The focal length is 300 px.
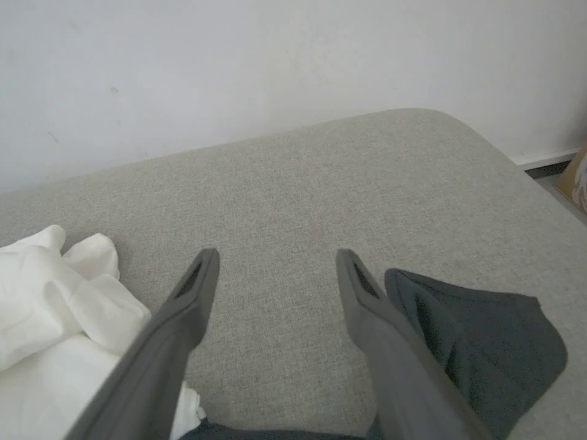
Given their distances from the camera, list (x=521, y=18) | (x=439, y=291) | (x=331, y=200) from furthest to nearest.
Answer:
(x=521, y=18), (x=331, y=200), (x=439, y=291)

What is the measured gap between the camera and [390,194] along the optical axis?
0.939ft

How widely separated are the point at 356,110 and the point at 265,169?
11.21 inches

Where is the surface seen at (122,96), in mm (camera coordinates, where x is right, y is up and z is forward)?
(-251, 181, 427)

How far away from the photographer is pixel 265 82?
461 millimetres

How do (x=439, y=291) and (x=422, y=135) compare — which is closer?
(x=439, y=291)

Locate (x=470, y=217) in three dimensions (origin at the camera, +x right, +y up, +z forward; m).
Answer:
(0.151, 0.002, 0.265)

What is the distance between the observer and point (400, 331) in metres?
0.076

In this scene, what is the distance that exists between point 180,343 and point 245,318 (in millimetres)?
137

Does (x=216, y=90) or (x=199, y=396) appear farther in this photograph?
(x=216, y=90)

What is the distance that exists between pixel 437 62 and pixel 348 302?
538mm

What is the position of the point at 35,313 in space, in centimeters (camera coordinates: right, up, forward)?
(-15.9, -5.8, 17.5)

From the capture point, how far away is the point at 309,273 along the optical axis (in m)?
0.229

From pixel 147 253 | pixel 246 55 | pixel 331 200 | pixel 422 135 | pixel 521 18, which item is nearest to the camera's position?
pixel 147 253

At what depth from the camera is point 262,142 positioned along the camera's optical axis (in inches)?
15.14

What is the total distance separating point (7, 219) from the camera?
30.7 cm

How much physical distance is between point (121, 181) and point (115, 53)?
186mm

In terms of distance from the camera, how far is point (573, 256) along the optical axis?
9.45 inches

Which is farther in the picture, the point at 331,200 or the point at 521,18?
the point at 521,18

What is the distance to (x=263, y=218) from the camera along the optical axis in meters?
0.271

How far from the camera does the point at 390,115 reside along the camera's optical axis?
0.409 m

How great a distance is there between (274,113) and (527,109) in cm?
51.8

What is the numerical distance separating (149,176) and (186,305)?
30.4 cm
